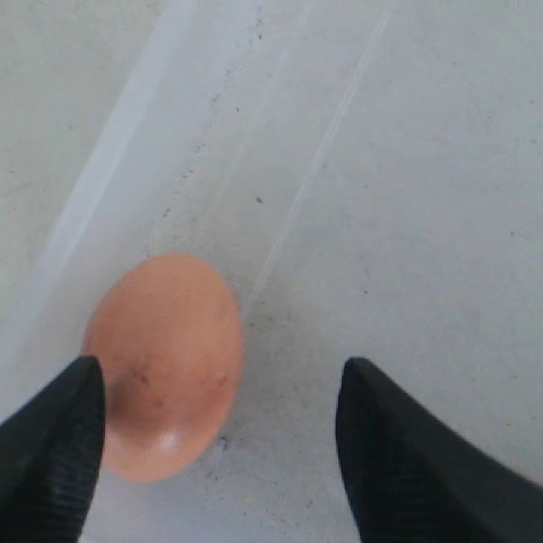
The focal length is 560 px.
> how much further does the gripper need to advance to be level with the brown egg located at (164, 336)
1.9 cm
